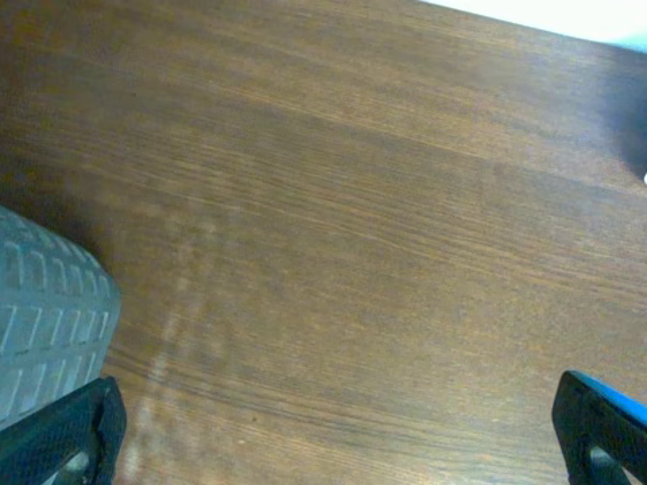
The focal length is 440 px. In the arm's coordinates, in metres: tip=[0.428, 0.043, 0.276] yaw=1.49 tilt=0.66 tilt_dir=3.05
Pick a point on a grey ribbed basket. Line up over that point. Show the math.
Grey ribbed basket: pixel (15, 294)
Spot straight below the gripper: (337, 350)
Offset right in the picture ≈ -0.167 m
Offset up in the picture ≈ 0.032 m
Picture right, in the arm's axes = (cos(yaw), sin(yaw)) = (cos(1.49), sin(1.49)) = (0.081, 0.997)
Picture up, in the arm's axes = (-sin(yaw), cos(yaw)) = (-0.997, 0.081)
Move = offset right × picture right + offset up × picture up = -0.167 × (0.081, 0.997) + 0.032 × (-0.997, 0.081) = (-0.045, -0.164) m
New position = tip + move = (0.428, 0.043) + (-0.045, -0.164) = (0.383, -0.121) m
Distance to move = √((-0.045)² + (-0.164)²) = 0.170 m
Lined up before the move (within 0.02 m)? 0.170 ≥ 0.02, so no
